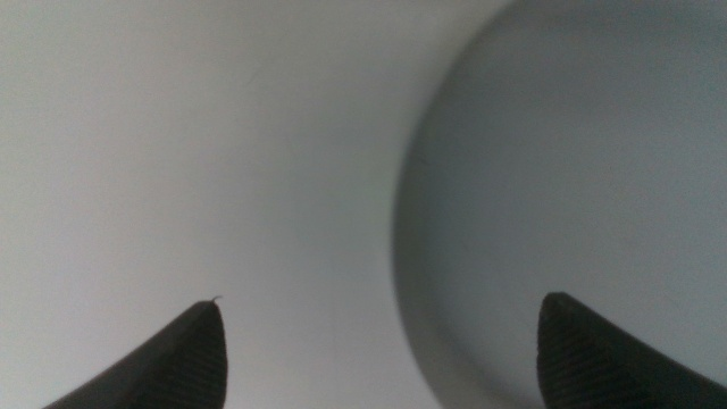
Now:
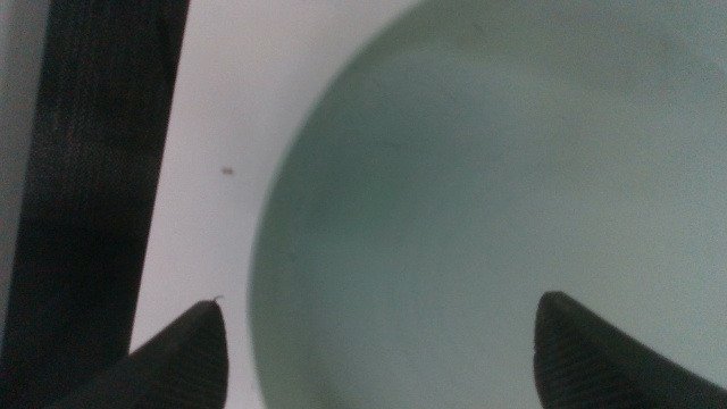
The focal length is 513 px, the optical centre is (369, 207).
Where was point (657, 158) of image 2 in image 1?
out of view
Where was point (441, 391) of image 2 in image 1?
out of view
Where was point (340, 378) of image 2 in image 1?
out of view
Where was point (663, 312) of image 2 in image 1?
out of view
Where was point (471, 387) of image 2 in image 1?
out of view
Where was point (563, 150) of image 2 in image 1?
out of view
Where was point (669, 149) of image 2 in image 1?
out of view
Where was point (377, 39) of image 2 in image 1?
out of view
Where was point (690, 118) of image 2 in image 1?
out of view
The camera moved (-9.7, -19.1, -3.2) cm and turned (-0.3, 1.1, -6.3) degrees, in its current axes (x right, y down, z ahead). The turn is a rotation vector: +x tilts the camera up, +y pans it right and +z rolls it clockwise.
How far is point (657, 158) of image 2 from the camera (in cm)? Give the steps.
Match in image 1: out of view, so can't triangulate
Depth by eye ≈ 17.2 cm
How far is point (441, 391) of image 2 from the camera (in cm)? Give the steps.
Match in image 1: out of view, so can't triangulate
Depth by eye ≈ 17.6 cm
